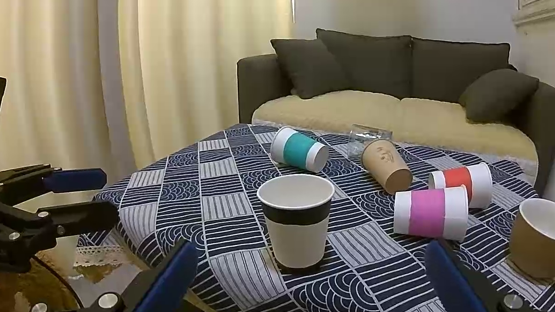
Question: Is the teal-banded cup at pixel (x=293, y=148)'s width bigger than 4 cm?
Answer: Yes.

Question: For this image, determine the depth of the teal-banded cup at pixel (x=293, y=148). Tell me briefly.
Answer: The teal-banded cup at pixel (x=293, y=148) sits about 51.6 cm away.

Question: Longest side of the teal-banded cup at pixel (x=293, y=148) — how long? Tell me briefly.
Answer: That's around 10.8 cm.

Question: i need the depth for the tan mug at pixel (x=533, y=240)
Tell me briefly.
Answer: Around 23.2 cm.

